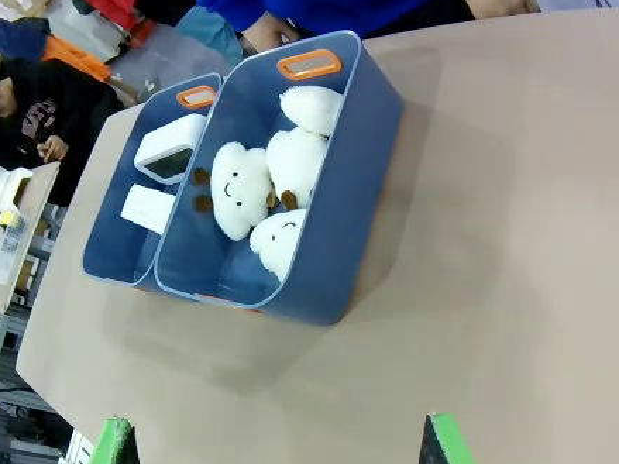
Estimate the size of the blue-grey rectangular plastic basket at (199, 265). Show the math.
True span ≈ 29.5 cm
Opposite edges: (244, 308), (322, 35)
Span in the image = √((322 − 244)² + (308 − 35)²) = 284 px
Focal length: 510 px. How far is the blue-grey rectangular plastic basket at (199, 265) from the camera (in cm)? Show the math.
Distance = focal length × true span / span in the image = 510 × 29.5 / 284 = 53.0 cm
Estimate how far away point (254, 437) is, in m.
0.490
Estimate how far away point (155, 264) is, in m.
0.527
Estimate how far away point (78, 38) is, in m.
3.598
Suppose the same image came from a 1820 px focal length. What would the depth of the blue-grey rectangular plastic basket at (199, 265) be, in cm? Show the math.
Distance = focal length × true span / span in the image = 1820 × 29.5 / 284 = 189.0 cm
